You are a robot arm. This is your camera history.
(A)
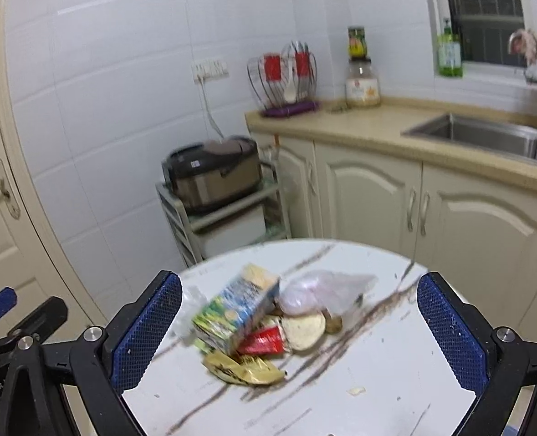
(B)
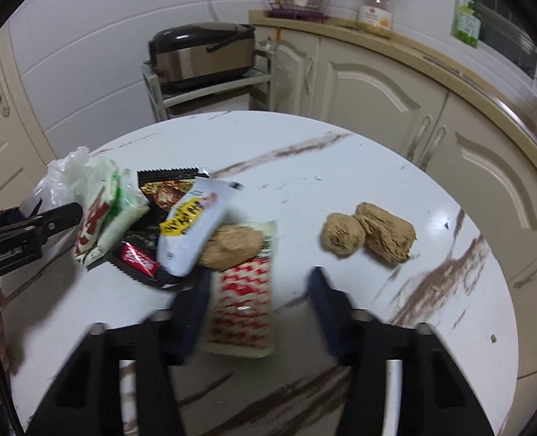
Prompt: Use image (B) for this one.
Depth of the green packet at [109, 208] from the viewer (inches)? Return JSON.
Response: {"result_in": 4.4}

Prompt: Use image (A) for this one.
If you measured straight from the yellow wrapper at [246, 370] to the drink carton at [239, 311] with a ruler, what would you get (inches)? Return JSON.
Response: {"result_in": 2.9}

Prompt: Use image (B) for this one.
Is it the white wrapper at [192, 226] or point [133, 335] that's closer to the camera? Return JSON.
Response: {"result": "point [133, 335]"}

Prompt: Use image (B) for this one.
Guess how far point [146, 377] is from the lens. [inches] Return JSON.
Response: {"result_in": 1.8}

